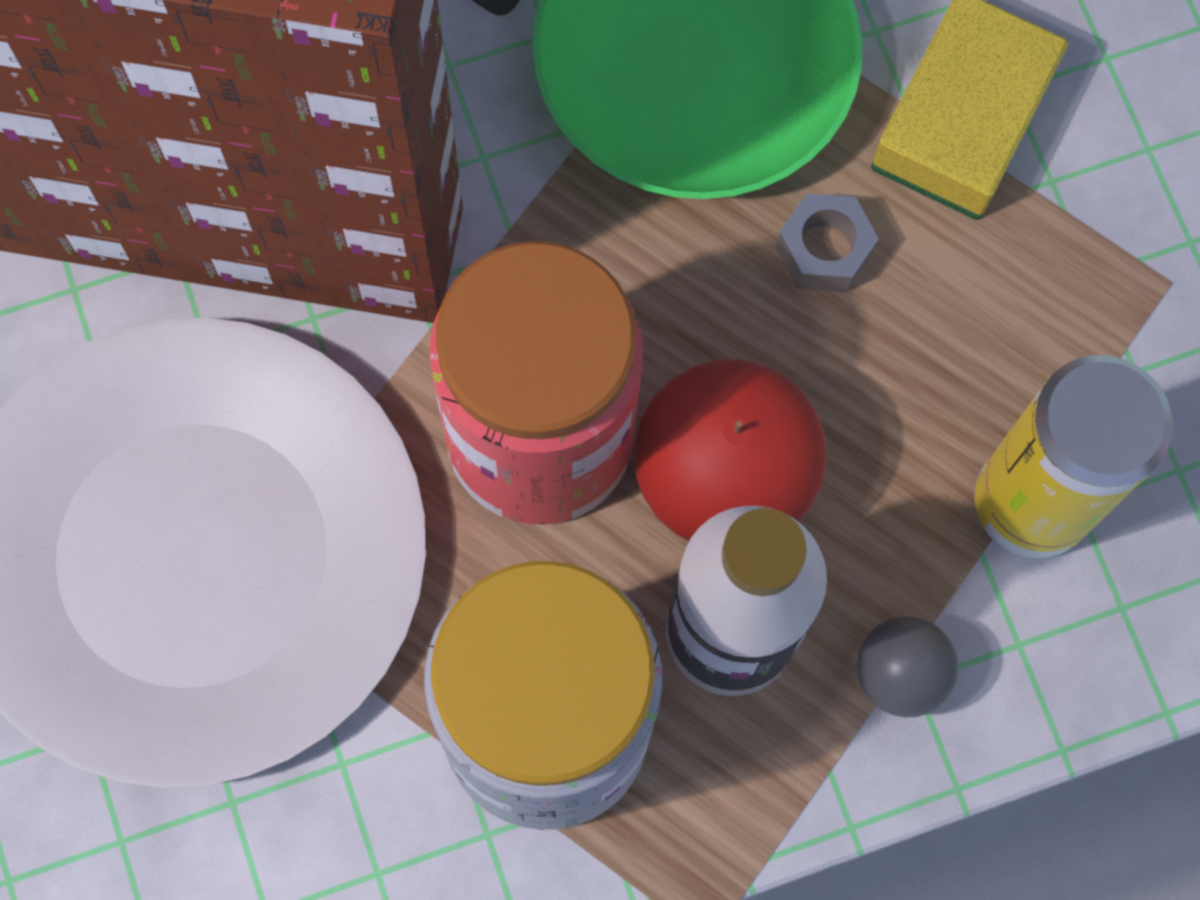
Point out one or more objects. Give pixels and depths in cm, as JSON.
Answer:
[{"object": "jar", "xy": [537, 380], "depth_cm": 80.2}]

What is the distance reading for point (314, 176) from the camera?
2.660 feet

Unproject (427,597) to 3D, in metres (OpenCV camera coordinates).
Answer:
(-0.075, 0.064, 0.927)

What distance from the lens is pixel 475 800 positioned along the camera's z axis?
0.888 m

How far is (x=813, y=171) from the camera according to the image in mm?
983

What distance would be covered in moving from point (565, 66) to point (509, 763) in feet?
1.191

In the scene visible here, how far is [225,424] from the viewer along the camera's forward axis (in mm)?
942

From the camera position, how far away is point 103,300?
962 mm

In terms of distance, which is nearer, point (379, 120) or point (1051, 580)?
point (379, 120)

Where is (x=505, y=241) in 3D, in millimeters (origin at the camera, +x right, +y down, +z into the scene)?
(-43, -95, 971)

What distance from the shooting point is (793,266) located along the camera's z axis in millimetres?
957

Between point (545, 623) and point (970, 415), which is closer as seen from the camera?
point (545, 623)

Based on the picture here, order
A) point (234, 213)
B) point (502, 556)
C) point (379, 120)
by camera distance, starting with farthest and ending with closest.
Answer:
point (502, 556) → point (234, 213) → point (379, 120)

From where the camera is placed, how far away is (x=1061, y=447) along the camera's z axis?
0.810 metres

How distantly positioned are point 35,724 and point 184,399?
0.155 meters

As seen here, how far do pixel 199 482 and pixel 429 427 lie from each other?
0.104m

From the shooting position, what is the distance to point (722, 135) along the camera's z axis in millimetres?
983

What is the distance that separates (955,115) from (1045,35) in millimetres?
58
